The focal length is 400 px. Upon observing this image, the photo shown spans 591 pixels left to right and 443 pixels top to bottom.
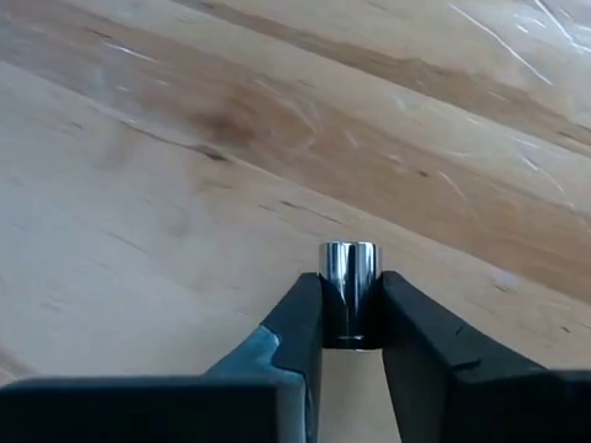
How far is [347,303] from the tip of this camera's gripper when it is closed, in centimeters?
1.1

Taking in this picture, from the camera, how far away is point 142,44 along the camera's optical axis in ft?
0.459

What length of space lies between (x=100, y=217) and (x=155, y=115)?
0.038 metres

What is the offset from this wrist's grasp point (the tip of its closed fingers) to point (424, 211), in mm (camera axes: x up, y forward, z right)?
(22, 14, 24)

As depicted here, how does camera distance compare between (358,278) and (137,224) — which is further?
(137,224)

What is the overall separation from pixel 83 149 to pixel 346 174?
0.288 feet

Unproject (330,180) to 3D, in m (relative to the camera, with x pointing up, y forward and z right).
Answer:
(0.013, 0.126, 0.011)

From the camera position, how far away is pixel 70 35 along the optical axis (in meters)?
0.143

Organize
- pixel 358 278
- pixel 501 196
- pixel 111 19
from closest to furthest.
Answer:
pixel 358 278, pixel 501 196, pixel 111 19

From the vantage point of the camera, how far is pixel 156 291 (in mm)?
126

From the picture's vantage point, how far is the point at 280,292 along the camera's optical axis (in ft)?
0.401

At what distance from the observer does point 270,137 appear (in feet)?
0.428

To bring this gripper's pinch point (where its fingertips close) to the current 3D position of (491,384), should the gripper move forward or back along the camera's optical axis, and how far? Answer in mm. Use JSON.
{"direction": "back", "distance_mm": 61}

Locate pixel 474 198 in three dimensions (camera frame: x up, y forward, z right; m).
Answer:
(0.007, 0.121, 0.056)

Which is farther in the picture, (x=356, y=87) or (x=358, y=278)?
(x=356, y=87)

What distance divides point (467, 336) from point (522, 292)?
0.061m

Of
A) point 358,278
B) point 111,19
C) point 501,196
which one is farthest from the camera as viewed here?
point 111,19

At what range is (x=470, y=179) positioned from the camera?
0.402 feet

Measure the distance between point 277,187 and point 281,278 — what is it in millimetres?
29

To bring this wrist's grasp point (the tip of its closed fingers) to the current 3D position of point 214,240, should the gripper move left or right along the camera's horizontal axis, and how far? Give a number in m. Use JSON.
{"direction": "left", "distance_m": 0.041}

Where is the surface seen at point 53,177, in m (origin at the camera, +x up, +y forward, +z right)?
(0.014, 0.135, -0.080)

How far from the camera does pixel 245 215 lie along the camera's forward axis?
12.7 centimetres

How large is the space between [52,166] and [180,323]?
0.068 meters

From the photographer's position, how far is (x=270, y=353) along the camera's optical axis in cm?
6.4

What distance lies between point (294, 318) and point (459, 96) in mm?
94

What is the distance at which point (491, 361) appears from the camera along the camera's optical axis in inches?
2.35
